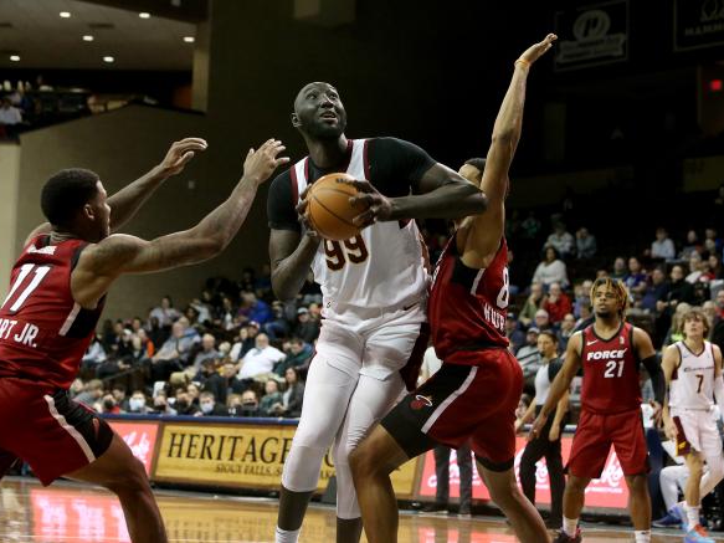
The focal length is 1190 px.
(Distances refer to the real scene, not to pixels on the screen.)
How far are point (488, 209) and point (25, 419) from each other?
7.13ft

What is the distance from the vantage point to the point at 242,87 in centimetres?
2737

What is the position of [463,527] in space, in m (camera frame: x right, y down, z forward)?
(0.95, 2.39, 11.15)

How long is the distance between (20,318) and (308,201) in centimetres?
125

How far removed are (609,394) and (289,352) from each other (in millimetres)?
10215

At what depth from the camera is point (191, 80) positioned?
30.9m

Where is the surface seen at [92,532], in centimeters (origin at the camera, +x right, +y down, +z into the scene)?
(-213, 206, 945)

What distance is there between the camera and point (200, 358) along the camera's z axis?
69.0 feet

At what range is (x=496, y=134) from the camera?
17.6 ft

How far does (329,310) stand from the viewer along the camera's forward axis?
557cm

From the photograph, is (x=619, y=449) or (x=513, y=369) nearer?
(x=513, y=369)

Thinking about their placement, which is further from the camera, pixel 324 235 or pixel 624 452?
pixel 624 452

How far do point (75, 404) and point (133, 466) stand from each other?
0.35m

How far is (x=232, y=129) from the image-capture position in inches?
1073

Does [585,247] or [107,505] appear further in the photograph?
[585,247]

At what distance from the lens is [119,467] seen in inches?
193

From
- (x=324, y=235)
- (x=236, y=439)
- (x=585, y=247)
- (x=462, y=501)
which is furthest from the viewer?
(x=585, y=247)

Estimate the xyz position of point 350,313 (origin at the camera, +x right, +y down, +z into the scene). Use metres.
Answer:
(-0.05, 0.19, 5.49)

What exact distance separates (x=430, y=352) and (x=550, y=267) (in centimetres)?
729

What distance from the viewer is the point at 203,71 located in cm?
2692

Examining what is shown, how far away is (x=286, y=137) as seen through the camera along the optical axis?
2791 centimetres

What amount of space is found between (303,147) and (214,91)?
8.27 feet

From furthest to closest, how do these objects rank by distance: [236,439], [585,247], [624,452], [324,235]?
[585,247]
[236,439]
[624,452]
[324,235]
